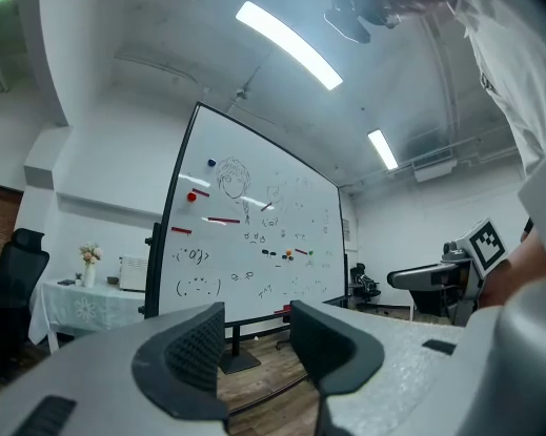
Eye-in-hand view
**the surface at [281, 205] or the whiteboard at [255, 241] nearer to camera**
the whiteboard at [255, 241]

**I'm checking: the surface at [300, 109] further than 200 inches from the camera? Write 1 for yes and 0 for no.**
0

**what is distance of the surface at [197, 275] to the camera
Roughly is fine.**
50 centimetres

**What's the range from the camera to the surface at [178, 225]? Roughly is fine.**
49 centimetres

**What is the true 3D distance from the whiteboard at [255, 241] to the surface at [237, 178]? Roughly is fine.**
29 centimetres

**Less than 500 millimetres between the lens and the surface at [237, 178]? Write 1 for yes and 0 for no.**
0

